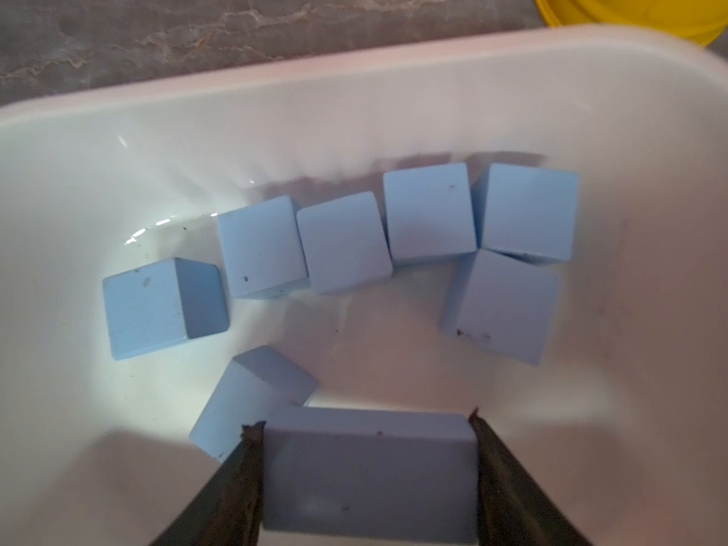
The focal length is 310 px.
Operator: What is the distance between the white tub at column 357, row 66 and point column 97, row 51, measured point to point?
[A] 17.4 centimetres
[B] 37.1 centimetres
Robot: [A] 17.4 centimetres
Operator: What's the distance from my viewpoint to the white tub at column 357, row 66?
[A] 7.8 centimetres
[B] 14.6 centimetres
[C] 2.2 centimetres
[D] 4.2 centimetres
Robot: [A] 7.8 centimetres
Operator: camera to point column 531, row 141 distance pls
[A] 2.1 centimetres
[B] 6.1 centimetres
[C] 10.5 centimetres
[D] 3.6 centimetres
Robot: [C] 10.5 centimetres
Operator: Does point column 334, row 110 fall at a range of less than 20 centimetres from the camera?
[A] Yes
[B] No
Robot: [A] Yes
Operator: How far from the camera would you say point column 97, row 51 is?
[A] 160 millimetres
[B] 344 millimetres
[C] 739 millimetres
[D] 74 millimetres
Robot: [A] 160 millimetres
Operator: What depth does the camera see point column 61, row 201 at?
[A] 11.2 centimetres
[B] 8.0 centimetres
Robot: [A] 11.2 centimetres
